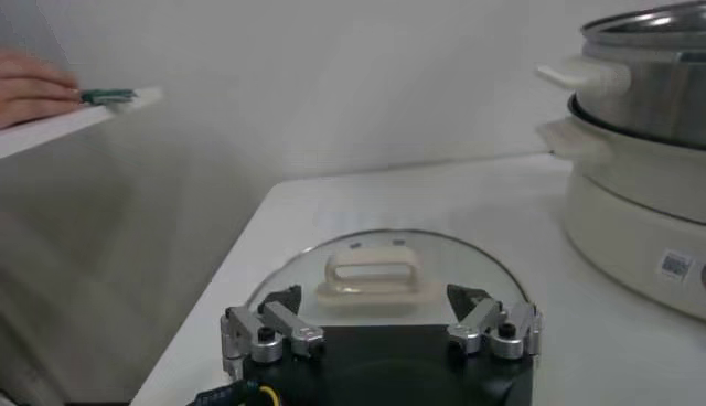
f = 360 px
farther object (the spot at (64, 320) | the cover handle at (372, 271)): The spot at (64, 320).
camera-to-spot at (481, 253) distance: 41 centimeters.
camera range to the spot at (343, 34): 56 centimeters.
depth of the spot at (245, 190): 71 centimeters.
viewer distance to the spot at (546, 149): 62 centimeters.
